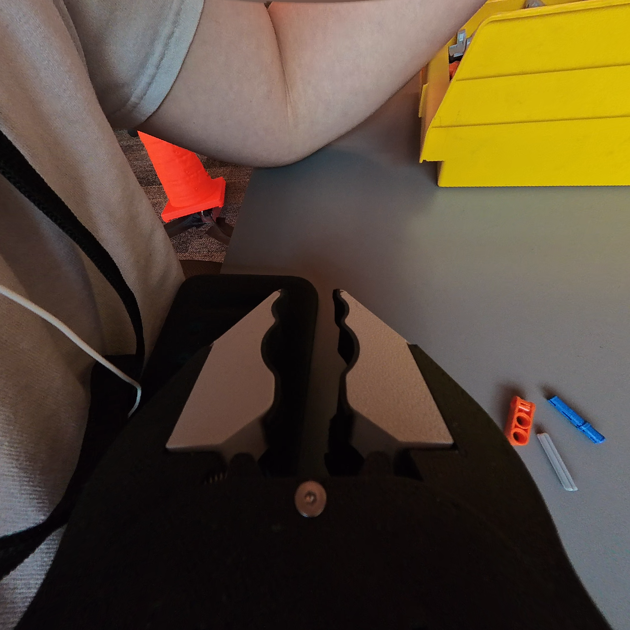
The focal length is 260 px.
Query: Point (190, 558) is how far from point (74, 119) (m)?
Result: 0.179 m
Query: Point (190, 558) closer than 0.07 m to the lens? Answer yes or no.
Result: Yes
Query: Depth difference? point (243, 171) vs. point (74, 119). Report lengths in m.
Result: 1.293 m
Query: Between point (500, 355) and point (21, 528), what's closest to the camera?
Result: Point (21, 528)
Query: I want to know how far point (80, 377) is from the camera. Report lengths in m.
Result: 0.128 m
